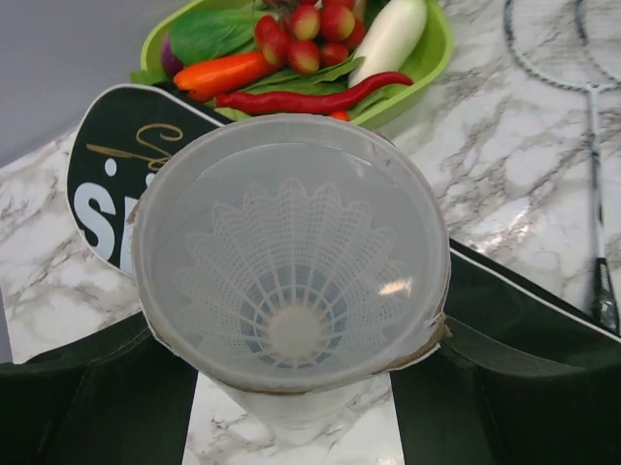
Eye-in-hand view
Give me the range from the camera to the shuttlecock at pixel (292,325). Answer in mm. Just the number.
100

Is the tube at pixel (185,174) nearer than 200 mm to the camera or not? Write 1 for yes and 0 for no.
1

Which of the spot at (487,78) or the spot at (563,276) is the shorter distance from the camera?
spot at (563,276)

Estimate the true distance between the tube at pixel (185,174) and the shuttlecock at pixel (292,325). Answer in mm. Just the number.
48

